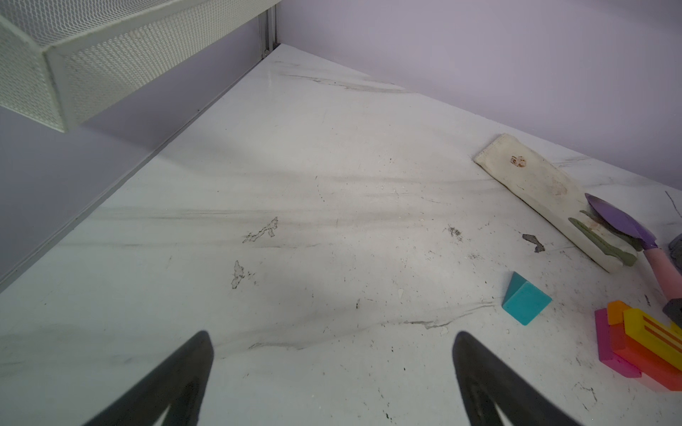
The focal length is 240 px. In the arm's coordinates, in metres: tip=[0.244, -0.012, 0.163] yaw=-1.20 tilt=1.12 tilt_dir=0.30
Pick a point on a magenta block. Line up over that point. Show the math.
Magenta block: at (609, 358)
Going straight down, the gripper lands at: (305, 380)
Gap right in the picture ≈ 0.325 m
Gap up in the picture ≈ 0.019 m
Picture right, in the arm's axes = (cos(yaw), sin(yaw)) = (cos(-1.20), sin(-1.20)) = (0.362, -0.932)
Picture up, in the arm's axes = (-sin(yaw), cos(yaw)) = (0.932, 0.362)
Move = gap right × picture right + gap up × picture up = 0.325 × (0.362, -0.932) + 0.019 × (0.932, 0.362) = (0.135, -0.296) m
New position = tip + move = (0.244, -0.012) + (0.135, -0.296) = (0.379, -0.308) m
Length of the move = √(0.135² + (-0.296)²) = 0.325 m
Lined up already (within 0.02 m)? 0.325 ≥ 0.02, so no
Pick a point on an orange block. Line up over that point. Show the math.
Orange block: at (616, 306)
Going straight down, the gripper lands at: (305, 380)
Gap right in the picture ≈ 0.352 m
Gap up in the picture ≈ 0.066 m
Picture right, in the arm's axes = (cos(yaw), sin(yaw)) = (cos(-1.20), sin(-1.20)) = (0.362, -0.932)
Picture up, in the arm's axes = (-sin(yaw), cos(yaw)) = (0.932, 0.362)
Move = gap right × picture right + gap up × picture up = 0.352 × (0.362, -0.932) + 0.066 × (0.932, 0.362) = (0.189, -0.304) m
New position = tip + move = (0.244, -0.012) + (0.189, -0.304) = (0.433, -0.316) m
Length of the move = √(0.189² + (-0.304)²) = 0.358 m
Lined up already (within 0.02 m)? 0.358 ≥ 0.02, so no
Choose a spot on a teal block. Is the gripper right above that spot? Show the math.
Teal block: at (526, 300)
Going straight down, the gripper lands at: (305, 380)
Gap right in the picture ≈ 0.244 m
Gap up in the picture ≈ 0.069 m
Picture right, in the arm's axes = (cos(yaw), sin(yaw)) = (cos(-1.20), sin(-1.20)) = (0.362, -0.932)
Picture up, in the arm's axes = (-sin(yaw), cos(yaw)) = (0.932, 0.362)
Move = gap right × picture right + gap up × picture up = 0.244 × (0.362, -0.932) + 0.069 × (0.932, 0.362) = (0.153, -0.202) m
New position = tip + move = (0.244, -0.012) + (0.153, -0.202) = (0.397, -0.214) m
Length of the move = √(0.153² + (-0.202)²) = 0.253 m
Lined up (within 0.02 m)? 0.253 ≥ 0.02, so no
